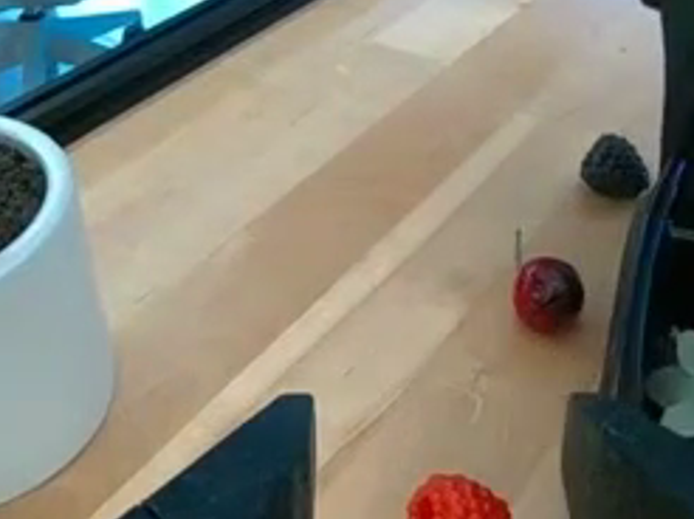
Input: Suppose a calibration error shifted a marker from the blackberry @ (616, 167) to the raspberry @ (461, 514). In which direction is the shift, right or left?
Output: Left
Input: Were the photo reflected across its vertical midline, where would the cherry @ (551, 291) end up, left or right?
Output: Left
Input: Scanning the photo bottom row first and moving up, which gets encountered earlier, the blackberry @ (616, 167) or the raspberry @ (461, 514)?
Output: The raspberry
Input: Rotating the picture 90 degrees counterclockwise, which would sit farther left, the cherry @ (551, 291) or the blackberry @ (616, 167)?
Output: The blackberry
Input: Which word wrongly describes where the blackberry @ (616, 167) is relative to the raspberry @ (461, 514), left or right?
Output: Left
